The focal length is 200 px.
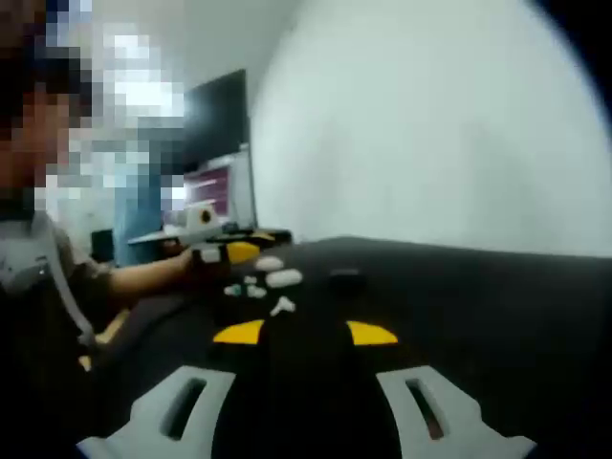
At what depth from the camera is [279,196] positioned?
158.9 centimetres

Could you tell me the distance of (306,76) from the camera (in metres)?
0.925

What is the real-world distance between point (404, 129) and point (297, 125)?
783mm

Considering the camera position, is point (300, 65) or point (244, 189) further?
point (244, 189)

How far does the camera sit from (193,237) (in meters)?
0.313

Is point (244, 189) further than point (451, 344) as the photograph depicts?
Yes

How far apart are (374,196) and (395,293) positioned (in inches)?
19.64

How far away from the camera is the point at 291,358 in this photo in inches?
5.80

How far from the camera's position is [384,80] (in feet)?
1.652

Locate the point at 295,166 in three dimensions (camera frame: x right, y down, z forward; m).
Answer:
(-0.065, -0.402, 1.235)

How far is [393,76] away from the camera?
0.465 m

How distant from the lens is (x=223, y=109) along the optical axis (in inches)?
25.81

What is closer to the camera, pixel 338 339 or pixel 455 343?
pixel 455 343

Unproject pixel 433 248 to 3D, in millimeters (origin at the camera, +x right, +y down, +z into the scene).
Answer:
(326, 45, 444)

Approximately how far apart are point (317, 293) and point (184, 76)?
7.111 ft

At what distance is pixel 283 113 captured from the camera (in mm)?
1288

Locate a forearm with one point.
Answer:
(143,277)

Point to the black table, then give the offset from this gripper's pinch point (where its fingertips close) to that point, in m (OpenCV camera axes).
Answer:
(459, 296), offset (0.177, 0.026, 0.058)

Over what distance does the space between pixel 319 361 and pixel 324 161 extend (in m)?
0.912
